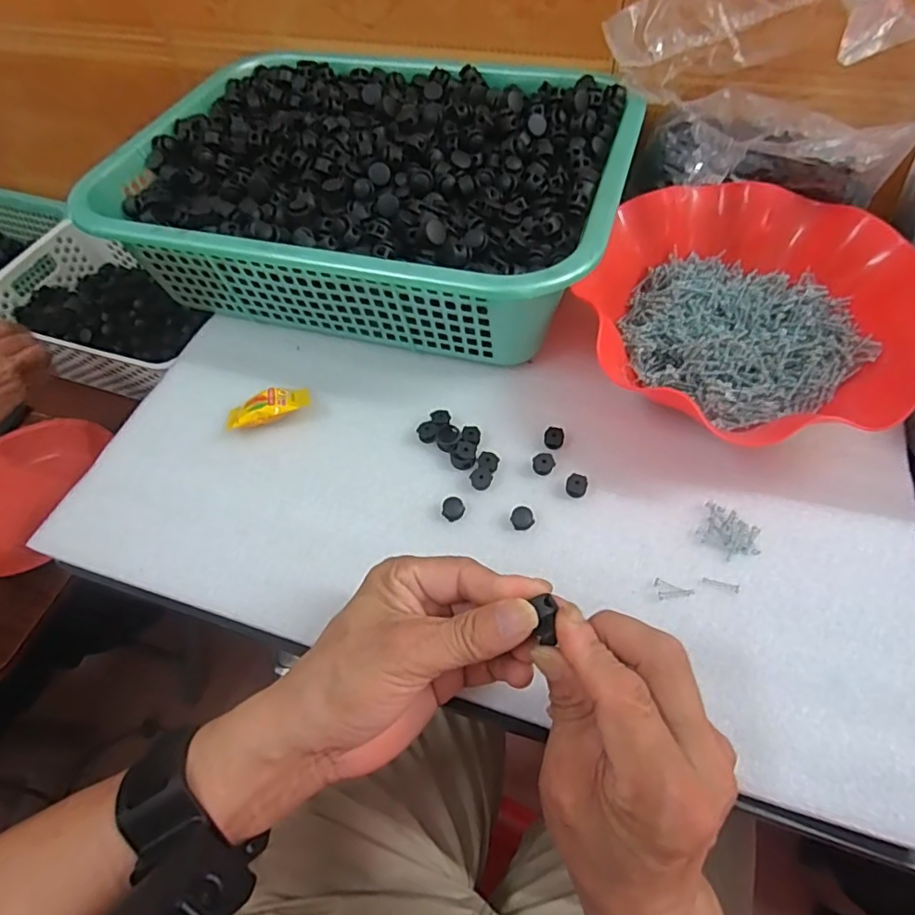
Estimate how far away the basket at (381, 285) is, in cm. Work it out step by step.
Endpoints: (96, 165), (601, 260)
Actual span ≈ 42.1 cm
Apparent span = √((601 − 96)² + (260 − 165)²) = 514 px
Focal length ≈ 570 px
Distance from the camera = focal length × actual span ÷ apparent span = 570 × 42.1 ÷ 514 = 46.7 cm
